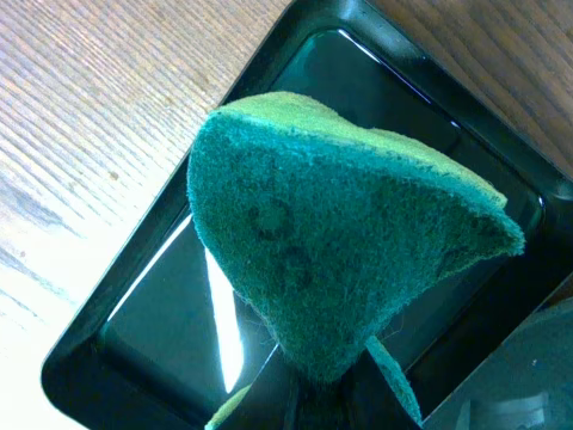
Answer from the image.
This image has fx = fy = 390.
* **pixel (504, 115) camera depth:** 20.7 centimeters
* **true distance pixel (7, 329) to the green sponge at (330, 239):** 28.9 centimeters
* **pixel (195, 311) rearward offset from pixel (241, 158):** 18.1 centimeters
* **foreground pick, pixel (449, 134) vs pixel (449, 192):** Pixel (449, 192)
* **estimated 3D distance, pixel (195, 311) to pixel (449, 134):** 18.7 centimeters
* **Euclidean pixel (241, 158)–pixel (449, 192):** 3.7 centimeters
